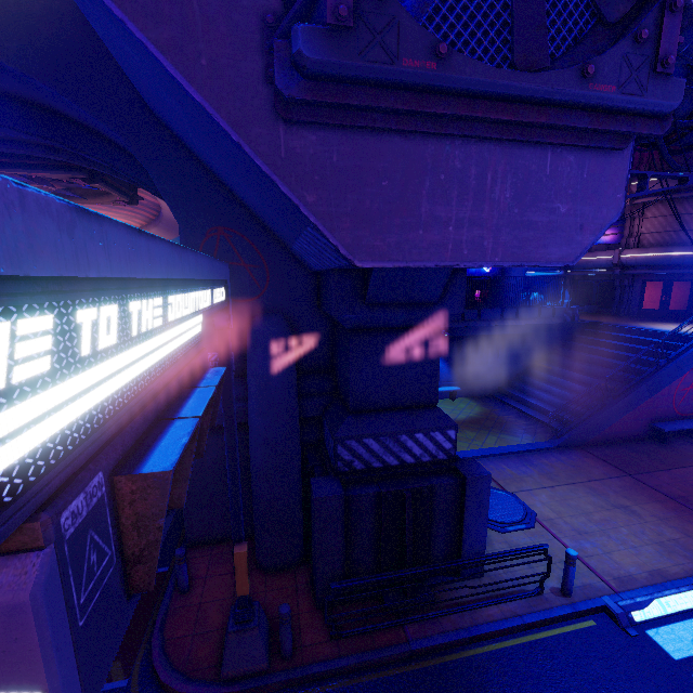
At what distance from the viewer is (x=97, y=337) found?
1.39m

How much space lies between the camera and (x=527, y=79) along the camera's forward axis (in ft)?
10.7

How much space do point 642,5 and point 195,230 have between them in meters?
8.23

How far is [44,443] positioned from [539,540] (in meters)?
11.5

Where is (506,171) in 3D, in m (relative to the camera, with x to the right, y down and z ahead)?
(2.02, -2.21, 4.38)

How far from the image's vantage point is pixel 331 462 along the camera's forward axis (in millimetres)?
7953

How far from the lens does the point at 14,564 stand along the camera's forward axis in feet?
3.09

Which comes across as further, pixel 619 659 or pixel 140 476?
pixel 619 659

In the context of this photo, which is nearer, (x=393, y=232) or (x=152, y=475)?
(x=152, y=475)

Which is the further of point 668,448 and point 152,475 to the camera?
point 668,448

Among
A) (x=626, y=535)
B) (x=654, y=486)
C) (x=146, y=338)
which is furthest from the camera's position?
(x=654, y=486)

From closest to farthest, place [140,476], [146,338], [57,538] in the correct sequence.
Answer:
1. [57,538]
2. [140,476]
3. [146,338]

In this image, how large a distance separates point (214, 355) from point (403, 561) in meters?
6.60

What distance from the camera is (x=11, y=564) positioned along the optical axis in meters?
0.94

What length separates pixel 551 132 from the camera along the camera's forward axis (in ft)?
13.4

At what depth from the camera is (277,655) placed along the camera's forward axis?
6574mm

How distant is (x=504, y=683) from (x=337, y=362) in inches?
277

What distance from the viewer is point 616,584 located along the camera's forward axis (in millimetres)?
8070

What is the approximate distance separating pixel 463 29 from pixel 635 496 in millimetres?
13939

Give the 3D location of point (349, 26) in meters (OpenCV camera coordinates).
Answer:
(0.02, -2.62, 2.84)

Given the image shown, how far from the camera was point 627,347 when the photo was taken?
18.0m

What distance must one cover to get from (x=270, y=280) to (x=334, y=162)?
528 centimetres

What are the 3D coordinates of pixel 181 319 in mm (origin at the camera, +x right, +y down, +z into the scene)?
(-1264, -203, 2652)
